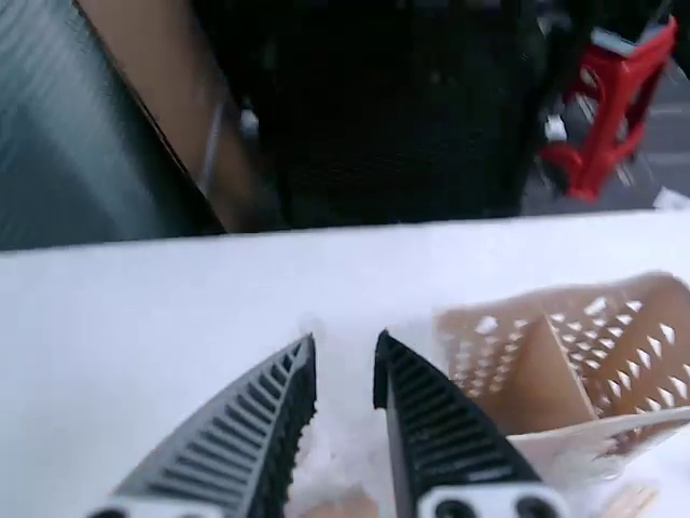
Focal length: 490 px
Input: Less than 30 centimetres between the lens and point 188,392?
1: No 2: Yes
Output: 1
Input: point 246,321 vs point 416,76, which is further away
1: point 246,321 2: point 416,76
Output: 2
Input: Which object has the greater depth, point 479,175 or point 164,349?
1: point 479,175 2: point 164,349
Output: 1
